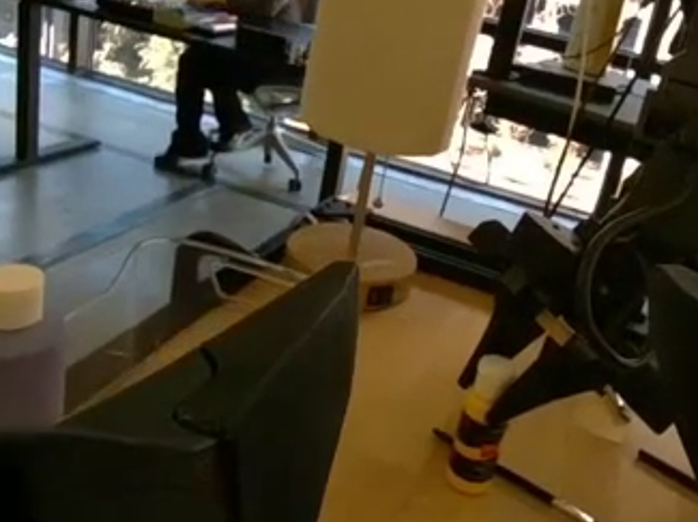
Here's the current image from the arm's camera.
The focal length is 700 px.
Prompt: Slicing the image top to bottom at a point between the lilac bottle @ (5, 338) and the yellow bottle @ (477, 437), would the yellow bottle @ (477, 437) be in the right or left half?
Response: Right.

Prompt: If the image were mirrored left-to-right, which side would the cap @ (13, 282) be on relative to the yellow bottle @ (477, 437), right or left?
Response: Right.

Prompt: If the photo were flipped upside down, which of the yellow bottle @ (477, 437) or the lilac bottle @ (5, 338) would end up nearer the bottom edge?
Response: The lilac bottle.

Prompt: A shout from the camera bounces off each object. Which of the lilac bottle @ (5, 338) or the yellow bottle @ (477, 437) sends its echo back quicker?
Response: The lilac bottle.

Prompt: For someone behind the camera facing the same way, is the lilac bottle @ (5, 338) on their left-hand side?
Response: Yes.

